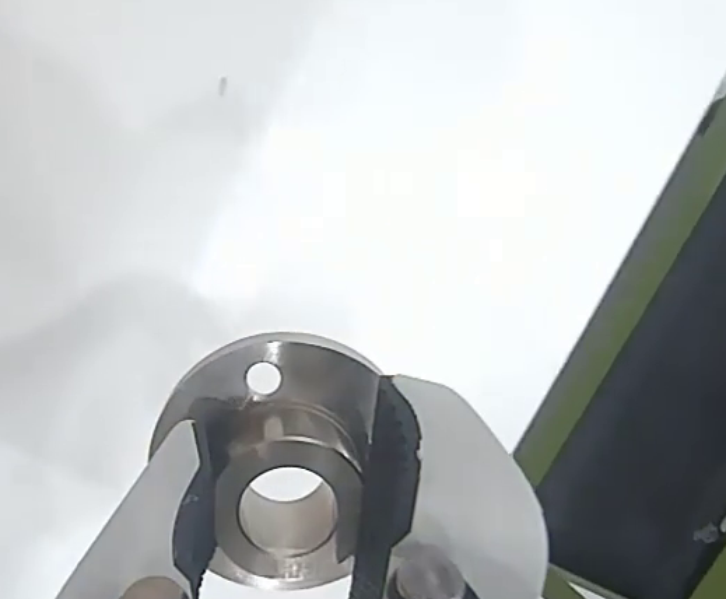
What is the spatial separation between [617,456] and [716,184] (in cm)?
32.5

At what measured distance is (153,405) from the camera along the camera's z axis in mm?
212

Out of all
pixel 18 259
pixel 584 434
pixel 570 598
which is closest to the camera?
pixel 18 259

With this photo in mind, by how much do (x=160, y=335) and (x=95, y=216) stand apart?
4.0 centimetres

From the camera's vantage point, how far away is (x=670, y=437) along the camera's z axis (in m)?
0.82

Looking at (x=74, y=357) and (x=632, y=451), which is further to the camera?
(x=632, y=451)

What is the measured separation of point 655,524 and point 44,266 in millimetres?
825

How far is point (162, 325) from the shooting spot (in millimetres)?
211

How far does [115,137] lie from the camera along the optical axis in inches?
8.04

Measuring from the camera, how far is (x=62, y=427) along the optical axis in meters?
0.20

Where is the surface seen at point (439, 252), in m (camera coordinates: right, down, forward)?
(0.023, -0.015, 0.231)

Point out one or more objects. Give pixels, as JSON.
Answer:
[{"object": "metal ring", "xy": [286, 484]}]

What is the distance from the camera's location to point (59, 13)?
20.1cm

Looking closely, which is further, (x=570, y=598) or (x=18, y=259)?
(x=570, y=598)

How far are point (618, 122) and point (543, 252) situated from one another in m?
0.05

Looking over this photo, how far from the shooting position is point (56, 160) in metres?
0.20

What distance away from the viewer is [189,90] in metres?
0.21

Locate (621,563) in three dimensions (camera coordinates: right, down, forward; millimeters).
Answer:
(322, 326, 815)
